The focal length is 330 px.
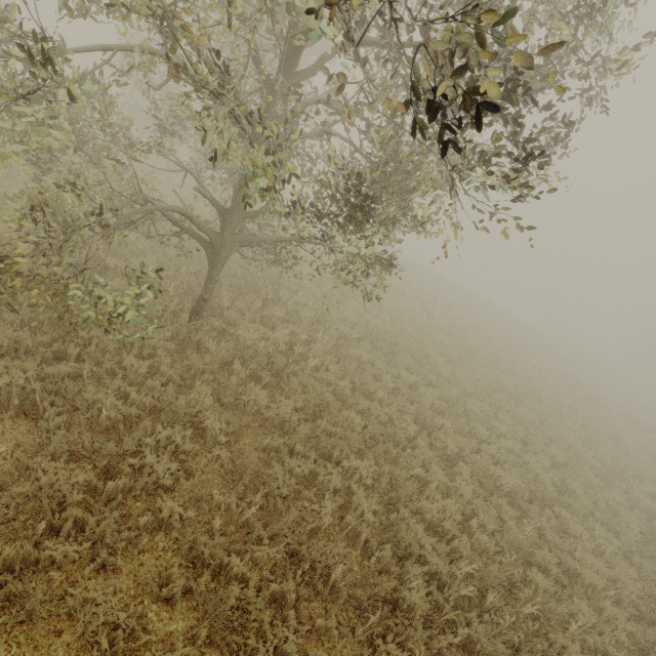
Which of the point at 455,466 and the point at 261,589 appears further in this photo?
the point at 455,466

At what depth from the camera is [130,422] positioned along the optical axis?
5102mm

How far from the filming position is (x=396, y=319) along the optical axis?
563 inches

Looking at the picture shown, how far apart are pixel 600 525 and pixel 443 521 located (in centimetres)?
528

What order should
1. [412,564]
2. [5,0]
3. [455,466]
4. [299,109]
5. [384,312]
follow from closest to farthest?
1. [299,109]
2. [412,564]
3. [455,466]
4. [384,312]
5. [5,0]

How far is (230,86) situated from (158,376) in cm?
451

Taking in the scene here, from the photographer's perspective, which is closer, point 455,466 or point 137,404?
point 137,404

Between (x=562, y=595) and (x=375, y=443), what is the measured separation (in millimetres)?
4282

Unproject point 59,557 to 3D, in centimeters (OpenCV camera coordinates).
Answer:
(-267, 228, 326)

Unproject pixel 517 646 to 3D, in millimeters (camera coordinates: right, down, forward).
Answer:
(2849, 4795, 4941)

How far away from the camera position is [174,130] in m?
7.03

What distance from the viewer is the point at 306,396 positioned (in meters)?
6.74

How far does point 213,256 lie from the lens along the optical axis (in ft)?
22.5

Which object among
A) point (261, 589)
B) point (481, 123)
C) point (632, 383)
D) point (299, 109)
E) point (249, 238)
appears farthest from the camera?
point (632, 383)

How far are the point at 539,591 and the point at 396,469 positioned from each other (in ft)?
10.2

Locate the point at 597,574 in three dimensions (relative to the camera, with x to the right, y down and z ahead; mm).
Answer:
(5380, 4929, 6559)

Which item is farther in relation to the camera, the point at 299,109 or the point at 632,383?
the point at 632,383

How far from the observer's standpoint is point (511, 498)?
7.91 m

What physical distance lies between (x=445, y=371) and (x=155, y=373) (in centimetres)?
932

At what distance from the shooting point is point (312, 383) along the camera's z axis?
23.9ft

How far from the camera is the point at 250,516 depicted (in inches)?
182

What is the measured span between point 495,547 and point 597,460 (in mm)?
8951

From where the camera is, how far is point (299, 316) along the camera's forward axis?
32.8 ft
